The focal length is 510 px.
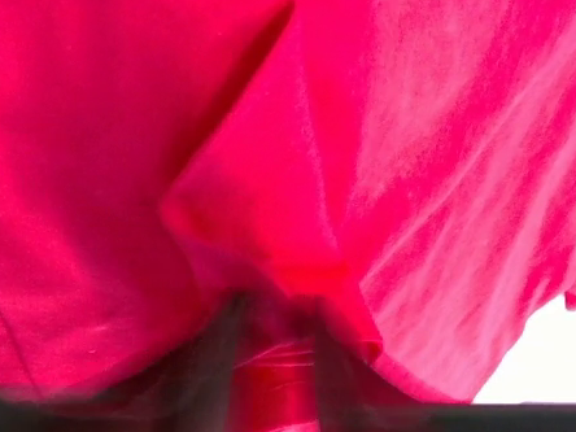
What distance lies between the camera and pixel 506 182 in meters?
0.216

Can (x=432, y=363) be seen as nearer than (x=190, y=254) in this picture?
No

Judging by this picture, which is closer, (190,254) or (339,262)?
(190,254)

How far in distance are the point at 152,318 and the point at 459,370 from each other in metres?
0.251

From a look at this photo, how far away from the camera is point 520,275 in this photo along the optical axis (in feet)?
0.942

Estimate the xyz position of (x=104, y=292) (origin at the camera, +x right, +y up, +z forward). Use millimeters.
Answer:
(-54, -23, 149)

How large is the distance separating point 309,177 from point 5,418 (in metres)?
0.128

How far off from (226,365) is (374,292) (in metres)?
0.143

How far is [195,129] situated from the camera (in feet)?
0.427

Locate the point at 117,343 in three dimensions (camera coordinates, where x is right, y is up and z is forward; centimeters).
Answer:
(-5.7, -4.2, 16.7)

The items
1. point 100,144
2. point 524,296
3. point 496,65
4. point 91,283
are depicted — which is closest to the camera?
point 100,144

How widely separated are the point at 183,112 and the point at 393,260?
0.121 meters

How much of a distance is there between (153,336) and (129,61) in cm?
9.6

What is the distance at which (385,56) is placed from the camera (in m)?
0.147

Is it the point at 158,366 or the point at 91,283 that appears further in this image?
the point at 91,283

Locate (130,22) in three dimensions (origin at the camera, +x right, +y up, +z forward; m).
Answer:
(-0.033, 0.040, 0.108)

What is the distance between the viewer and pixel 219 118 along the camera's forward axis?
131mm

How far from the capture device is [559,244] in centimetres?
27.5

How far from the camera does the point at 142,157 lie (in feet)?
0.420

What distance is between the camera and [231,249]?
0.486ft

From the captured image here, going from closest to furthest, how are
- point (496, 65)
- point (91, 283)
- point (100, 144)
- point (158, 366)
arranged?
point (158, 366) < point (100, 144) < point (91, 283) < point (496, 65)

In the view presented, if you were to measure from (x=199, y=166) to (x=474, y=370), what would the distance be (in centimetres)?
29.9

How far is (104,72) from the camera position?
11.1 centimetres
